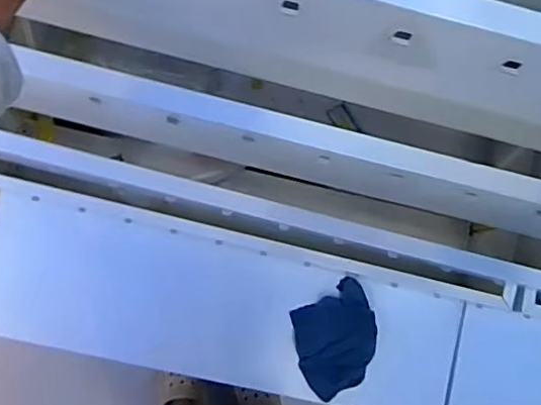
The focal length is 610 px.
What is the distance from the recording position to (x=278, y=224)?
760mm

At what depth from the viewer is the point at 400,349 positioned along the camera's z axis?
1161 mm

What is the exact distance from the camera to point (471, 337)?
1.11 meters

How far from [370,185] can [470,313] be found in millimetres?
451

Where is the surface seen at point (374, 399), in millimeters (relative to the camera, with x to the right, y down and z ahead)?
(201, 381, 1165)

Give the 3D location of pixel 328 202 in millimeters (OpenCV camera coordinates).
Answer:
(106, 0, 1119)

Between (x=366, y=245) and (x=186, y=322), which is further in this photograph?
(x=186, y=322)

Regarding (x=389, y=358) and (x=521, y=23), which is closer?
(x=521, y=23)

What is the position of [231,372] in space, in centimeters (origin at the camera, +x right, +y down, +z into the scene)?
(-7.4, 32.0, 113.5)

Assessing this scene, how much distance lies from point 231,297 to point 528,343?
0.53 meters

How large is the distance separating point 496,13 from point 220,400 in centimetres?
113.7

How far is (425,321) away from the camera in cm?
115.1

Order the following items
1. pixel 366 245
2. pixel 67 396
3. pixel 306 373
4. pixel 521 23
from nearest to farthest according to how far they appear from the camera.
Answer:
pixel 521 23, pixel 366 245, pixel 306 373, pixel 67 396

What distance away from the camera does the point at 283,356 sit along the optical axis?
1110 mm

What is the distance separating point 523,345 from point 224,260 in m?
0.55

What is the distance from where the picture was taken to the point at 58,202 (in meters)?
0.93

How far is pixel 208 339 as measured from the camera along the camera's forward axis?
114.7 centimetres

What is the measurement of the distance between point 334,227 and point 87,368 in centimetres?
75.4

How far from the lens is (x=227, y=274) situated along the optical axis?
114.2 cm

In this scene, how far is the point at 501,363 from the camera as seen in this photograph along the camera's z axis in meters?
1.08

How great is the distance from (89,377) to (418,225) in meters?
0.74

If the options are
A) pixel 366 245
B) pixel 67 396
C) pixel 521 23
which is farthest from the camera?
pixel 67 396

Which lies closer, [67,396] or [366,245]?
[366,245]
